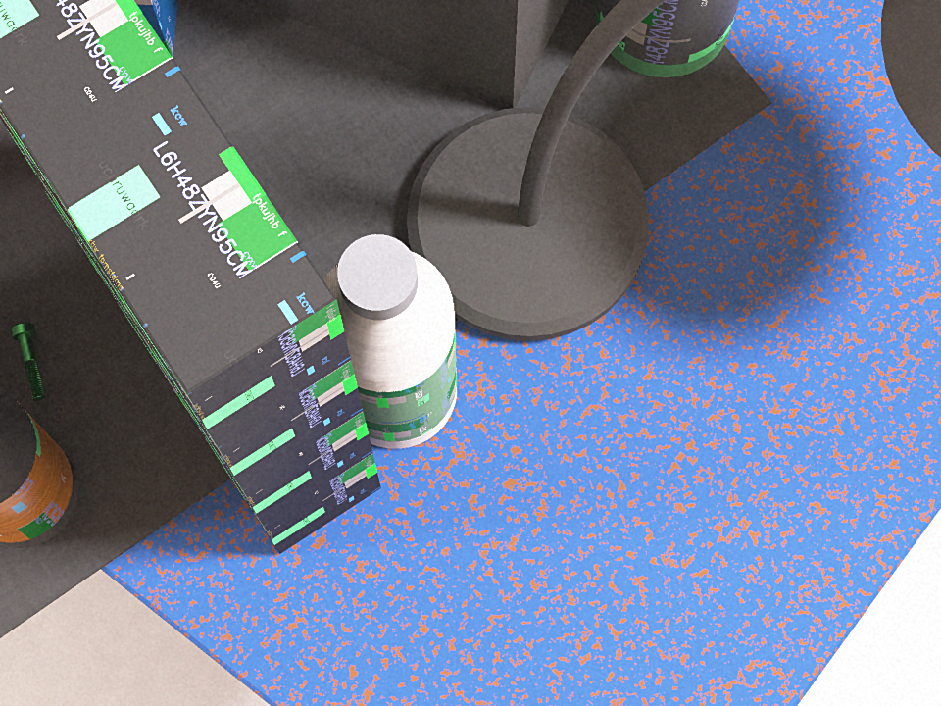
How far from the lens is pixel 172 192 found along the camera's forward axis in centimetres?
62.6

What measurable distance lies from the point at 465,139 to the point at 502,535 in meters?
0.187

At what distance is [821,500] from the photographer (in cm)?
90.6

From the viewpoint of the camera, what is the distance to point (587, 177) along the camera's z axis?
3.039 ft

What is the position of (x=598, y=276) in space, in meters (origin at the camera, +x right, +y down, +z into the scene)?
(0.059, -0.035, 0.914)

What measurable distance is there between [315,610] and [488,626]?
0.258 feet

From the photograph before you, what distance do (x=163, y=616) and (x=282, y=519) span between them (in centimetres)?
9.4

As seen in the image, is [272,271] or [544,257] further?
[544,257]

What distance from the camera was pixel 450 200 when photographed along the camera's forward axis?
92.4 centimetres

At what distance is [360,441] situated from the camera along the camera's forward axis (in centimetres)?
80.2

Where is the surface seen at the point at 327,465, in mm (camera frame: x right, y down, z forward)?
(-58, 45, 803)

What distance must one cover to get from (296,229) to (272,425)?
0.254 m

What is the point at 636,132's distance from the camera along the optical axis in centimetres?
95.1

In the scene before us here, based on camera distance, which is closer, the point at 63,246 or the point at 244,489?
the point at 244,489

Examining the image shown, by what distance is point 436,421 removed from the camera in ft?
2.921

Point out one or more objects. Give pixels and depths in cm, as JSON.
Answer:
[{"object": "bottle", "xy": [397, 339], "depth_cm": 77.2}, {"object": "box", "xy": [190, 255], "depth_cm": 62.1}]

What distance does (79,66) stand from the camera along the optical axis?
0.638m

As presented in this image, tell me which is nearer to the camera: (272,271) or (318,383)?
(272,271)
